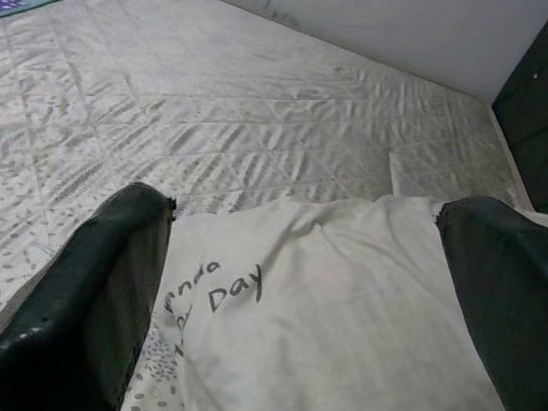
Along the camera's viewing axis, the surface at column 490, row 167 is 98.1 cm out.
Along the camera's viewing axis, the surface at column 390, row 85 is 118.1 cm out.
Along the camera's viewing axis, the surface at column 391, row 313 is 36.3 cm out.
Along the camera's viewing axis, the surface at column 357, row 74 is 118.1 cm out.
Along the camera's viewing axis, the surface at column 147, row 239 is 8.3 cm out.
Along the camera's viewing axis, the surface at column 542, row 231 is 7.6 cm out.
